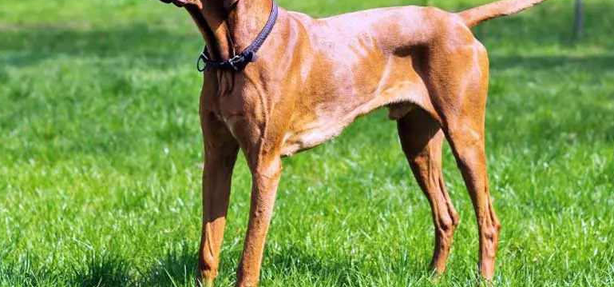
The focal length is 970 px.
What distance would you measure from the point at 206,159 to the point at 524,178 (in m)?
2.58

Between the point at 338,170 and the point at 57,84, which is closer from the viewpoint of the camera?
the point at 338,170

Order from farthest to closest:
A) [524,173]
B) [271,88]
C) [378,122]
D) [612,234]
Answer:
[378,122] > [524,173] > [612,234] > [271,88]

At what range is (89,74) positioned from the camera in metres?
9.81

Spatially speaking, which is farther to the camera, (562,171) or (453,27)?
(562,171)

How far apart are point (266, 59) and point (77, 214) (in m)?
2.03

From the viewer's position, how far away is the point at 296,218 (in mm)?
4900

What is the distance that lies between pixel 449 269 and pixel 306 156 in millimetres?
2440

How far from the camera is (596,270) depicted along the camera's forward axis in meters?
4.12

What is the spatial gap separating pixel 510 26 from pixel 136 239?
11078 mm

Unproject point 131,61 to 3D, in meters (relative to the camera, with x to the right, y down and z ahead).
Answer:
(-2.03, -0.95, 11.21)

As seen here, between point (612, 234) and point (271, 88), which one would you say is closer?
point (271, 88)

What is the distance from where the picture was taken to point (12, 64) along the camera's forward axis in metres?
11.2

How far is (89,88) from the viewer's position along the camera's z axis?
880 centimetres

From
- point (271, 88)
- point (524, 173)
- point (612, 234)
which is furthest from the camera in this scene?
point (524, 173)

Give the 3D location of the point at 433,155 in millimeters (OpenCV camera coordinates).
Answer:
(551, 52, 4239)

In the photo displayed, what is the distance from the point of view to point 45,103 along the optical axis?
814 centimetres

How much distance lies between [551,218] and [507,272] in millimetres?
916

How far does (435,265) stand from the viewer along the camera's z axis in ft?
14.1

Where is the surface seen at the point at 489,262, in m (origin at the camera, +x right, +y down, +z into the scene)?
(0.77, 0.50, 4.08)

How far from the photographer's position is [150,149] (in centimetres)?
660

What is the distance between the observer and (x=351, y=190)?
5562 millimetres

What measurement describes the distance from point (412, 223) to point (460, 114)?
1.08 metres
